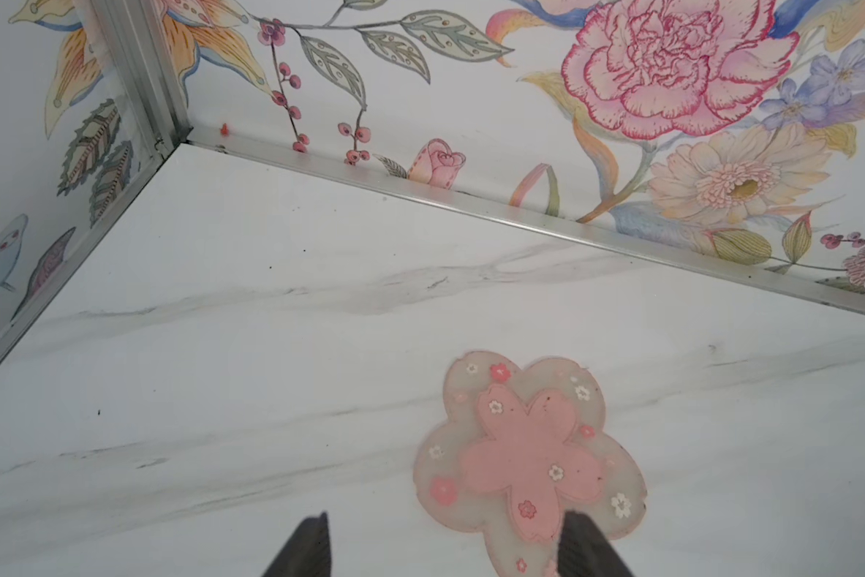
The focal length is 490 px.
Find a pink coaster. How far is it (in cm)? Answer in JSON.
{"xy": [524, 457], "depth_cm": 33.3}
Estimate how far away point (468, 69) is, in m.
0.413
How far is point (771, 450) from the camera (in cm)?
36.1
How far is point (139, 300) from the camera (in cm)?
36.2
